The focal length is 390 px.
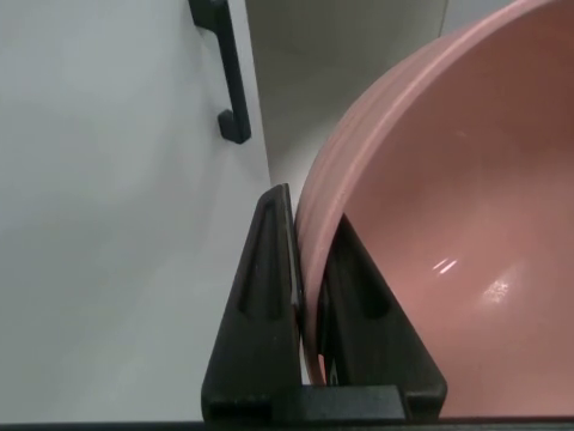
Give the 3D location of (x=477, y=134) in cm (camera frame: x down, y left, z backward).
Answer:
(-3.0, -7.1, -14.8)

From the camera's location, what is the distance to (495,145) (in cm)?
15.4

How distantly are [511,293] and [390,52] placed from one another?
0.579m

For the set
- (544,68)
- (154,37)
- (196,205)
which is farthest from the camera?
(196,205)

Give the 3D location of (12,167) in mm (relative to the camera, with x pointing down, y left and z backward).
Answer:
(-27, 153, -210)

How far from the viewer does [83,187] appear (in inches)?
9.70

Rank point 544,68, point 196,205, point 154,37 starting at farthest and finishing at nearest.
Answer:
point 196,205, point 154,37, point 544,68

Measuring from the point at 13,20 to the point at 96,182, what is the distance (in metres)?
0.101

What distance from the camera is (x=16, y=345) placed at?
0.835 feet

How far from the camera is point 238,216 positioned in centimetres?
38.8

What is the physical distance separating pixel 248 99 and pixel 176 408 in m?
0.386

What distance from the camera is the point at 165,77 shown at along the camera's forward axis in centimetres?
26.0

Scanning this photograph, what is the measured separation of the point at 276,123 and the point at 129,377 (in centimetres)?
41.0

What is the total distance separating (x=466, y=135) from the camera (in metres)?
0.147

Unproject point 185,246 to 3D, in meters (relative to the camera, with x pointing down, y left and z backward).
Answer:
(0.027, 0.091, -0.346)

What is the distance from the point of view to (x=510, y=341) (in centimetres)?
16.2

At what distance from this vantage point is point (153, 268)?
32.8 cm

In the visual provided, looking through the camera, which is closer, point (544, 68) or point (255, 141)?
point (544, 68)

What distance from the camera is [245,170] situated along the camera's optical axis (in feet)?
1.201

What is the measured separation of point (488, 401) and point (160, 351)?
32.3cm

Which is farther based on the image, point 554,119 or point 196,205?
point 196,205

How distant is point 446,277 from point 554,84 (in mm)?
81

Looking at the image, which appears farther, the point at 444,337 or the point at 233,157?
the point at 233,157
